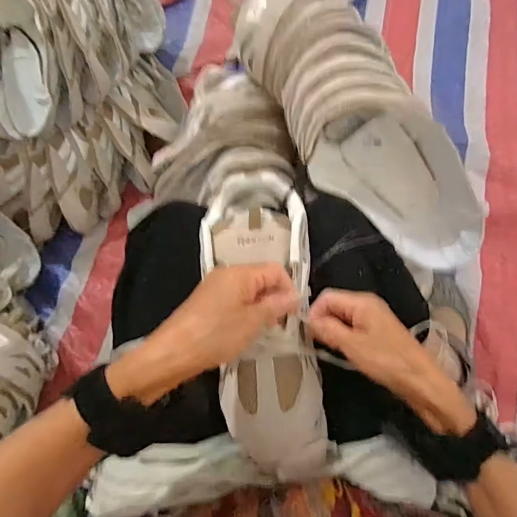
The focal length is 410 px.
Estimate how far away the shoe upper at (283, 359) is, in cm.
38.9
